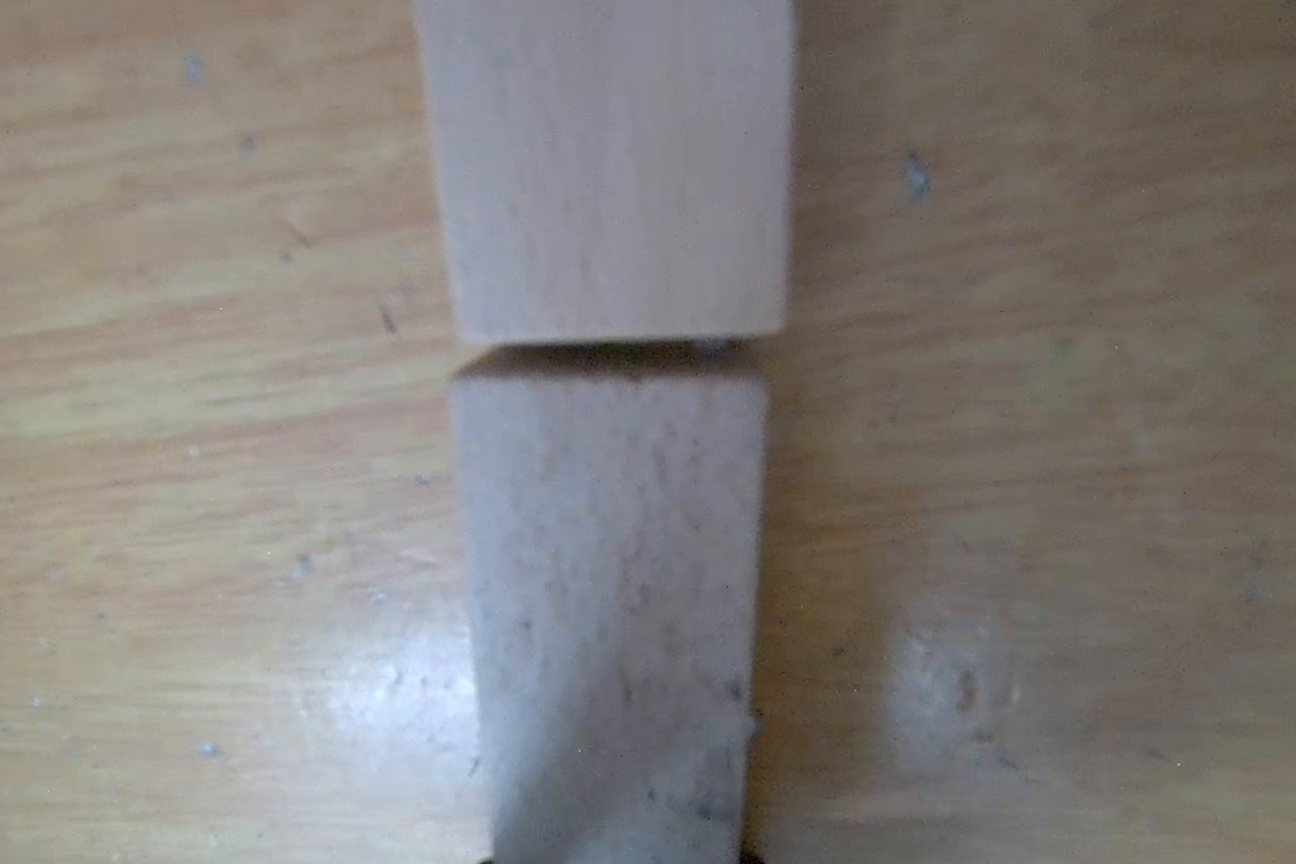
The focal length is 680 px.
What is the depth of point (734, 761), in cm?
7.1
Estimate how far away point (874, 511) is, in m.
0.073
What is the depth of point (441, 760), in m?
0.093
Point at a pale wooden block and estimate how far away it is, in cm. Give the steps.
Pixel: (623, 683)
Edge pixels: (479, 705), (749, 717)
Apparent size = √((749 - 479)² + (717 - 705)²) = 270 px
Actual size ≈ 2.8 cm
Depth = focal length · actual size / apparent size = 680 · 2.8 / 270 = 7.1 cm
